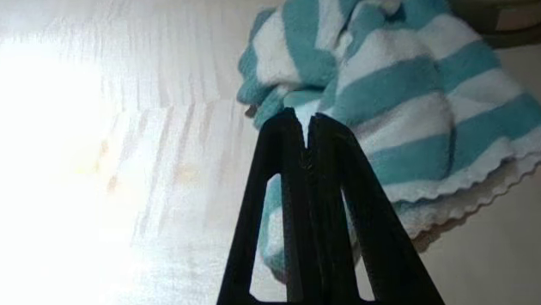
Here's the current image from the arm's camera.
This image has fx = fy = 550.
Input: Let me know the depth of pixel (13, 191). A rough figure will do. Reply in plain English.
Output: That's 45 centimetres.
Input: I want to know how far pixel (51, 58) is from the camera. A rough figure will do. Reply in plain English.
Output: It's roughly 53 centimetres from the lens.
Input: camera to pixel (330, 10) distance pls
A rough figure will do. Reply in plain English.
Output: It's roughly 42 centimetres from the lens.
